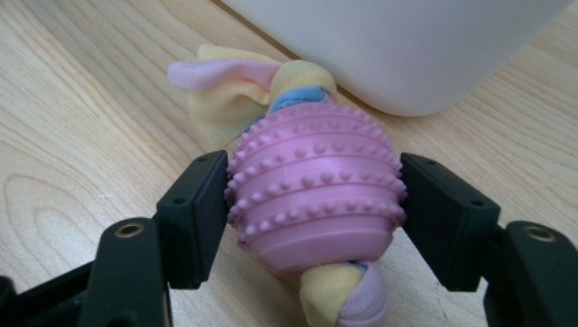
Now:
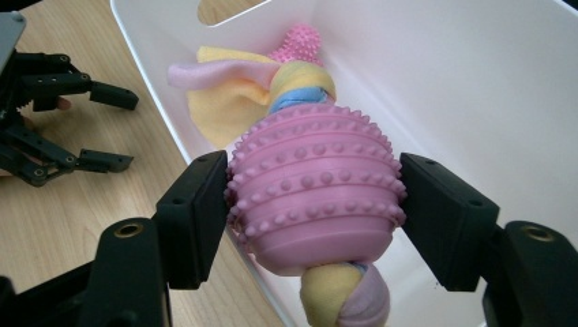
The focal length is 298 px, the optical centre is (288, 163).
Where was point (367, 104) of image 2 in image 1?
out of view
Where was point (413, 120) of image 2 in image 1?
out of view
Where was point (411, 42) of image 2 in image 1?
out of view
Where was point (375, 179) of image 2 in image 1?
moved
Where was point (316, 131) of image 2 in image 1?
moved
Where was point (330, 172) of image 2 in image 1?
moved
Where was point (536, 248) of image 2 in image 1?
on the gripper
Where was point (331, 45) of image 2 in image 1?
out of view
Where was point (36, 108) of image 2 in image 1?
out of view
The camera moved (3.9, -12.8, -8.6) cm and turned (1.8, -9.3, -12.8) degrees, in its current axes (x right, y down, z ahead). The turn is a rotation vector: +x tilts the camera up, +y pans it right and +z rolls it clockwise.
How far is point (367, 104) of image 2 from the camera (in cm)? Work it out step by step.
In image 1: out of view, so can't triangulate
Depth by eye ≈ 28.5 cm
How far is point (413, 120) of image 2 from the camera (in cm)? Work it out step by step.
In image 1: out of view, so can't triangulate
Depth by eye ≈ 26.0 cm
